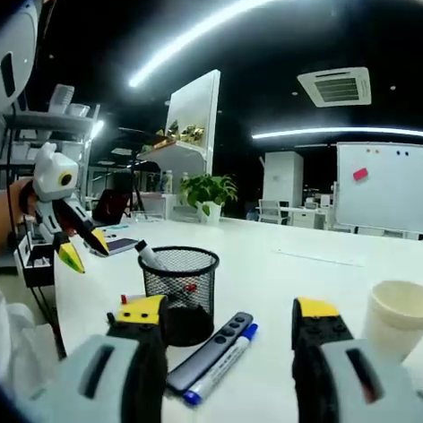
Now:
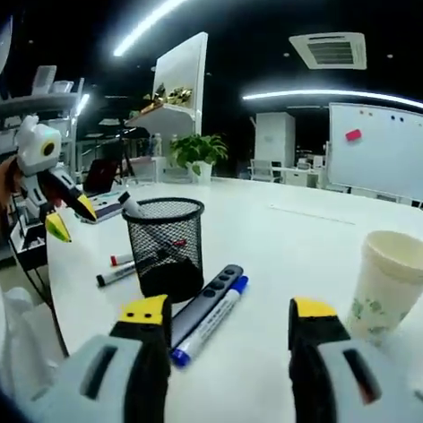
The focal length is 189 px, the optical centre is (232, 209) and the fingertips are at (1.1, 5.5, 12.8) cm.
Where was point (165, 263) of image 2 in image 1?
[176, 306]
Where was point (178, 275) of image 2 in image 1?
[189, 320]
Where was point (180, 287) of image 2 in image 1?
[192, 332]
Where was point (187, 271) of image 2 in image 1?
[200, 318]
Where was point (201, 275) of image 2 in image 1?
[211, 321]
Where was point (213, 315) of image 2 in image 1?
[224, 361]
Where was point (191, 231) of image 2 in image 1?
[205, 283]
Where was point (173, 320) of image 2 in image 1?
[184, 362]
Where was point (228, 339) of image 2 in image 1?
[238, 382]
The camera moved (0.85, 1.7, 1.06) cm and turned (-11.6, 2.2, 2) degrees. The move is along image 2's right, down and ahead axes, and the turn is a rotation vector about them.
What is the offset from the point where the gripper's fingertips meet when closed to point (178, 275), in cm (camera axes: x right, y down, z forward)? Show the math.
Match in image 1: (189, 320)
Lens distortion: too large to triangulate
Depth by eye: about 17.6 cm
Right of the camera: about -5.4 cm
Down from the camera: about 6.7 cm
Offset = (right, down, depth) - fingertips = (-5.4, 6.7, 17.6) - (1.1, 5.5, 12.8) = (-6.5, 1.2, 4.8) cm
Would closing now pinch that exact spot? no
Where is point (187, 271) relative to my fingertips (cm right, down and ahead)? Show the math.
Match in image 1: (200, 318)
Lens distortion: too large to triangulate
Depth by eye: about 18.1 cm
Right of the camera: about -4.6 cm
Down from the camera: about 6.3 cm
Offset = (right, down, depth) - fingertips = (-4.6, 6.3, 18.1) - (1.1, 5.5, 12.8) = (-5.7, 0.8, 5.3) cm
Would closing now pinch that exact spot? no
